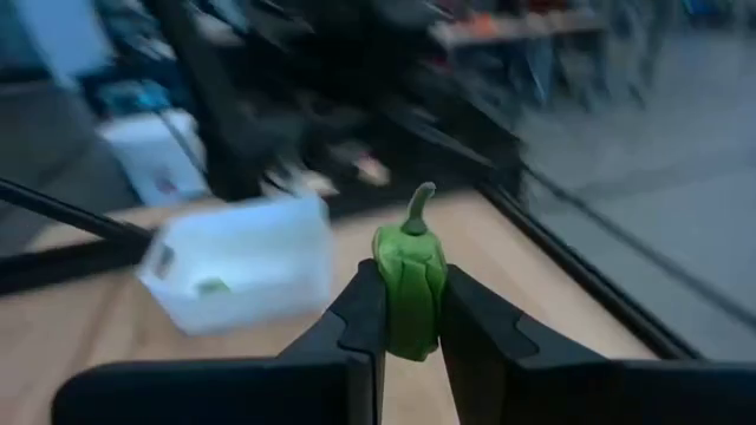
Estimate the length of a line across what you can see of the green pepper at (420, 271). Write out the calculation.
Actual size: about 1.6 cm
Edges: (383, 277), (446, 268)
Size in the image = sqrt((446 - 383)^2 + (277 - 268)^2) = 64 px
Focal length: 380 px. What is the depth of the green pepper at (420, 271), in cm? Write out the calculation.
Distance = focal length * actual size / size in the image = 380 * 1.6 / 64 = 9.5 cm
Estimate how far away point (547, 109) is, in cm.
356.1
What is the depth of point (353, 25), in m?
0.33
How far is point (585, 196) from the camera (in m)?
2.19
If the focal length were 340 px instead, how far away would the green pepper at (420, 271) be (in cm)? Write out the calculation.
Distance = focal length * actual size / size in the image = 340 * 1.6 / 64 = 8.5 cm
